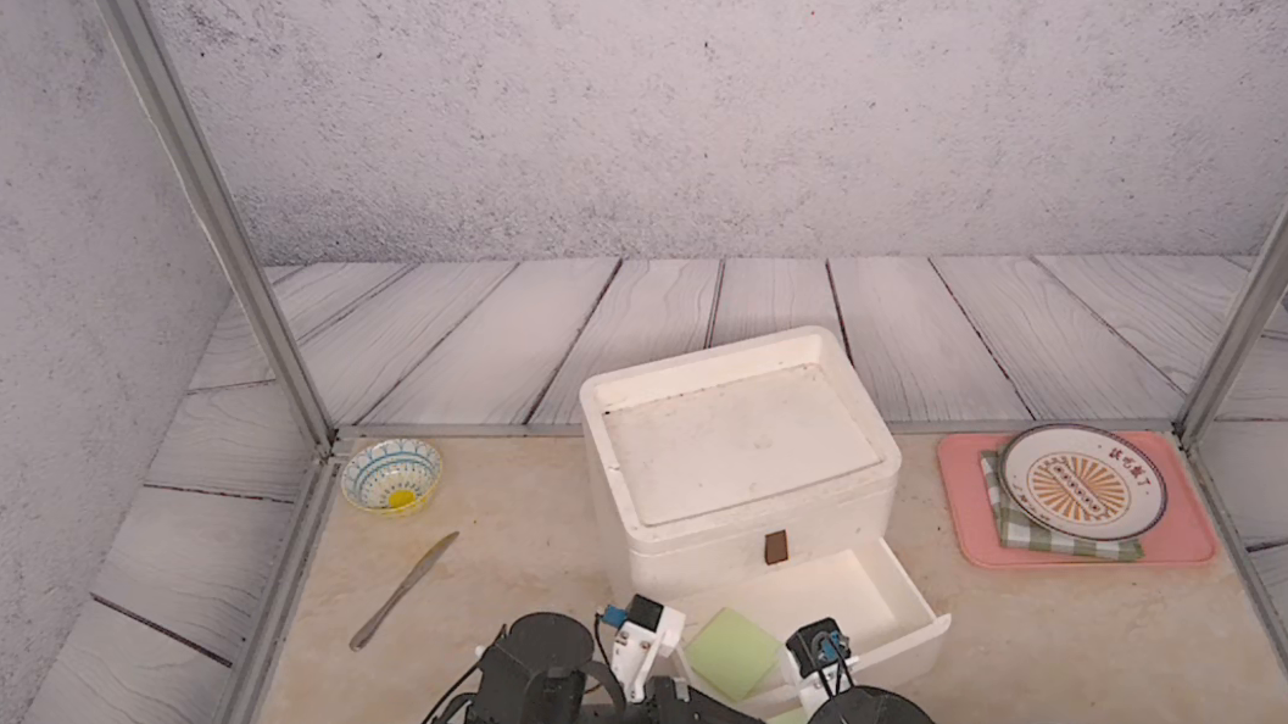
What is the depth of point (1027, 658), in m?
1.017
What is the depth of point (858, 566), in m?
0.988
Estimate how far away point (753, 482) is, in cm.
86.1
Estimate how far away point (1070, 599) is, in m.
1.062
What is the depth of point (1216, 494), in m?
1.230
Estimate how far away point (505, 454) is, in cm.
122.9
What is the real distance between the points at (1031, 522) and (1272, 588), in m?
0.314
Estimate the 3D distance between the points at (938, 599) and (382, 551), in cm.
66.9
